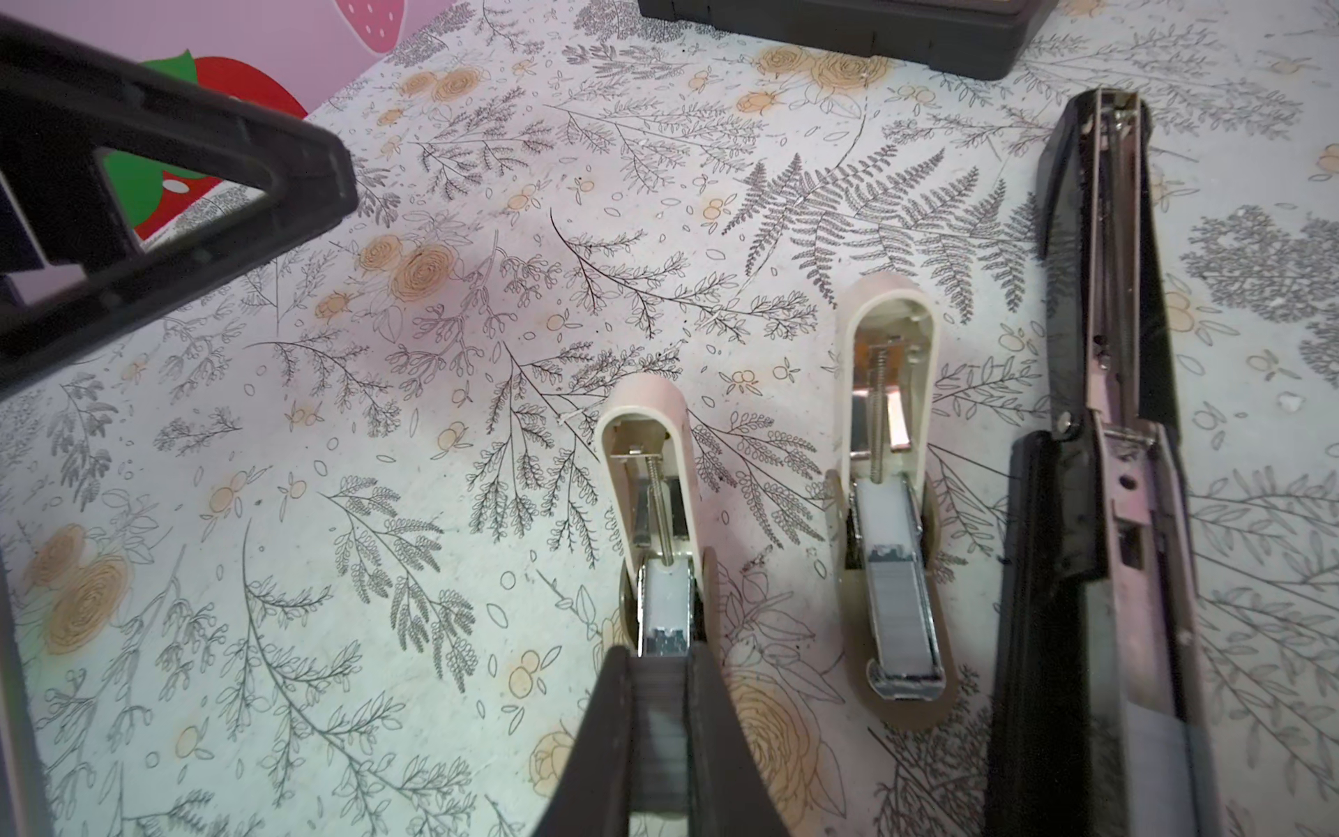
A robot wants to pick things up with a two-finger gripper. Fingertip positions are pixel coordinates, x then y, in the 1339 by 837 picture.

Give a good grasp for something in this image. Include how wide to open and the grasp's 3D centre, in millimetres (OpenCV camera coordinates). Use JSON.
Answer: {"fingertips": [[798, 531], [973, 523]], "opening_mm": 49, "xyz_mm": [66, 34, 139]}

